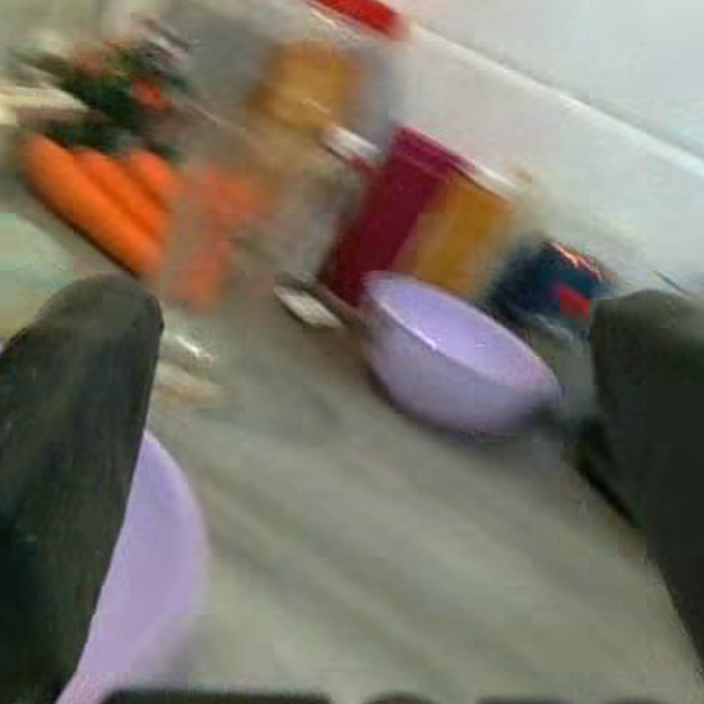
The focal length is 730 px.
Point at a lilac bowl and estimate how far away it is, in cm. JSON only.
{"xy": [455, 369], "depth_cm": 43.7}
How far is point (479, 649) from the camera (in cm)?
30.7
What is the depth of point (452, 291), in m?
0.575
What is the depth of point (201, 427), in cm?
36.2
